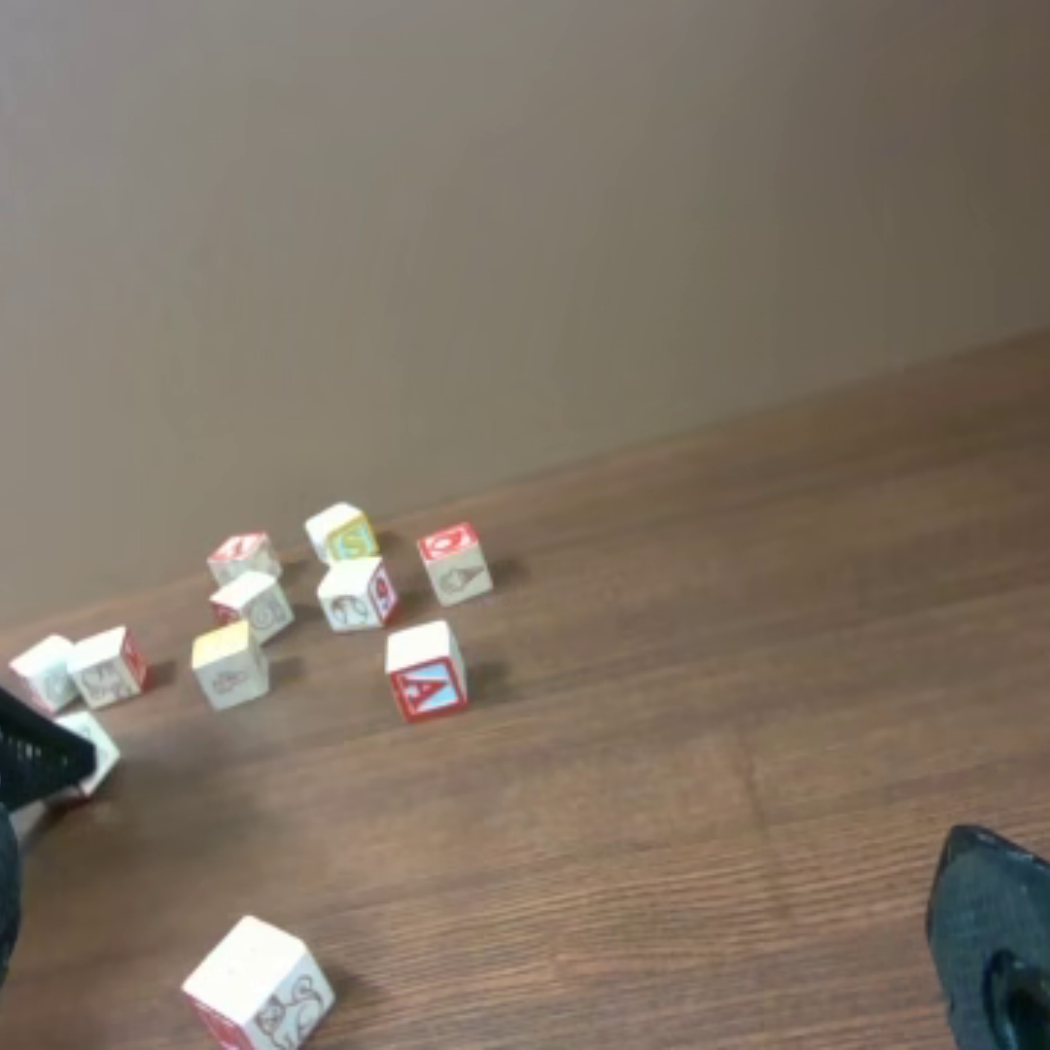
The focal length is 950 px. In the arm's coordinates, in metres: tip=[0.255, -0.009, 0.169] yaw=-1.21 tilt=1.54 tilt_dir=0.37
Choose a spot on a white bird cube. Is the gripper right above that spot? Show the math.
White bird cube: at (261, 993)
Where the gripper would land: below the image
Gap right in the image ≈ -0.114 m
Gap up in the image ≈ 0.120 m
Image right, in the arm's axes = (cos(yaw), sin(yaw)) = (cos(-1.21), sin(-1.21)) = (0.353, -0.936)
Image up, in the arm's axes = (-sin(yaw), cos(yaw)) = (0.936, 0.353)
Move = gap right × image right + gap up × image up = -0.114 × (0.353, -0.936) + 0.120 × (0.936, 0.353) = (0.072, 0.149) m
Goal = tip + move = (0.255, -0.009) + (0.072, 0.149) = (0.327, 0.140) m
Length of the move = √(0.072² + 0.149²) = 0.165 m
Lined up (within 0.02 m)? 0.165 ≥ 0.02, so no
